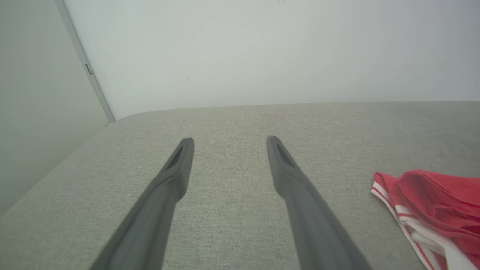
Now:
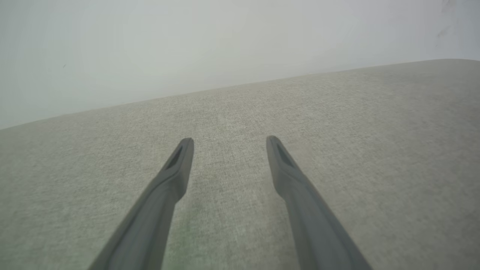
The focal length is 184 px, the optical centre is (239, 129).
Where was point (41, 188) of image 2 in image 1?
[212, 135]
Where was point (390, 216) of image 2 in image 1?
[360, 164]
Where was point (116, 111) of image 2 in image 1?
[230, 109]
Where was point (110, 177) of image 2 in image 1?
[241, 135]
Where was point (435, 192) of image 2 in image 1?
[388, 161]
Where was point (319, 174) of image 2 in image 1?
[335, 147]
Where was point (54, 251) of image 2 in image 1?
[229, 153]
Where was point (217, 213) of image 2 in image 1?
[289, 151]
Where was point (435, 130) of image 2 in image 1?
[410, 141]
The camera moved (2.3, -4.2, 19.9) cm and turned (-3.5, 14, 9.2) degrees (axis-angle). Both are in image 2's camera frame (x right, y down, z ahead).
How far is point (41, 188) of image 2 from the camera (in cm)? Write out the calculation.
Same point in image 1: (212, 135)
Lens distortion: too large to triangulate
Estimated depth ≈ 13.9 cm
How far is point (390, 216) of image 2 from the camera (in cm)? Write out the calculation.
Same point in image 1: (360, 164)
Lens distortion: too large to triangulate
Estimated depth ≈ 10.5 cm
